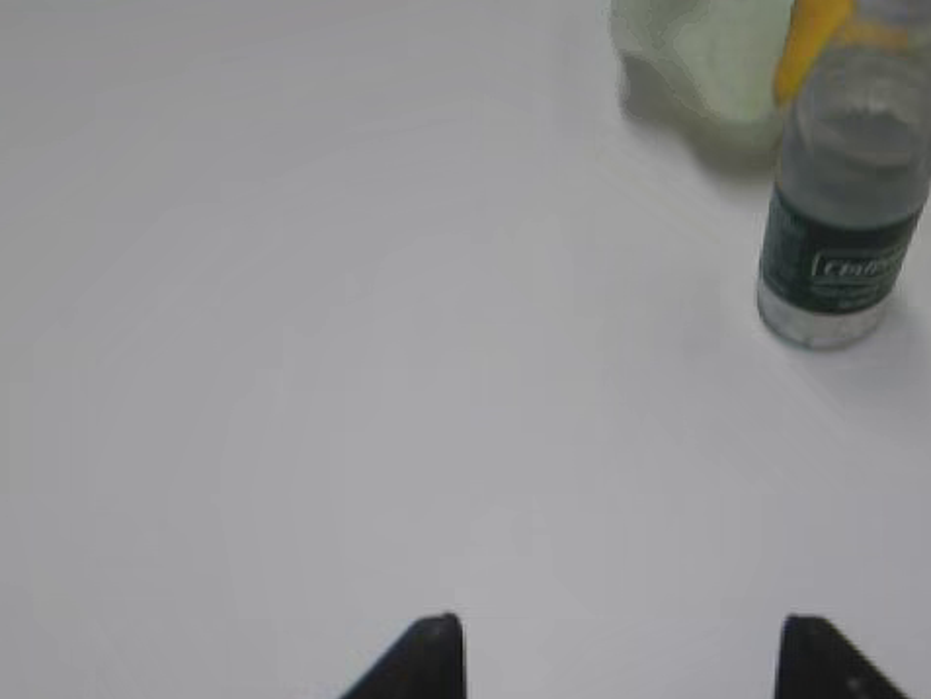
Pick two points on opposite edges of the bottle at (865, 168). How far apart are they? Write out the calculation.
Physical size ≈ 5.6 cm
Opposite edges: (782, 153), (930, 180)
Size in the image = √((930 − 782)² + (180 − 153)²) = 150 px
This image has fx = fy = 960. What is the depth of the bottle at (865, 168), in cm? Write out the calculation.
Depth = focal length × physical size ÷ size in the image = 960 × 5.6 ÷ 150 = 35.8 cm
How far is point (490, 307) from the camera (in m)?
0.447
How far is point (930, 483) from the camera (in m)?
0.396
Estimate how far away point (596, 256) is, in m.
0.463
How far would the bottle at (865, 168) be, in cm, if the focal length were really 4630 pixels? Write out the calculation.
Depth = focal length × physical size ÷ size in the image = 4630 × 5.6 ÷ 150 = 172.9 cm
